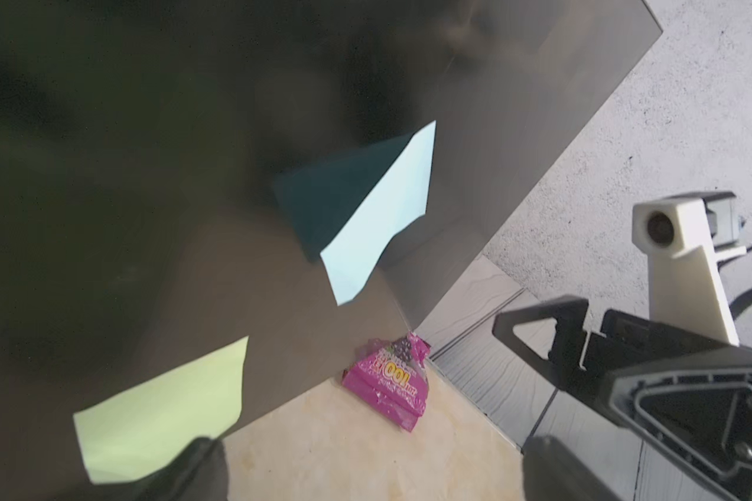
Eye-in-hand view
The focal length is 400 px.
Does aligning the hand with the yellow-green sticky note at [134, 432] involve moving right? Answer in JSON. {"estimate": false}
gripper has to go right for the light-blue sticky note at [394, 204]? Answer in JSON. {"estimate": true}
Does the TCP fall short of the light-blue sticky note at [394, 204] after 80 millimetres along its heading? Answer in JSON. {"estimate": true}
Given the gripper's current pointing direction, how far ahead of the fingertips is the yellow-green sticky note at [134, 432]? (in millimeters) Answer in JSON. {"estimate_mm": 63}
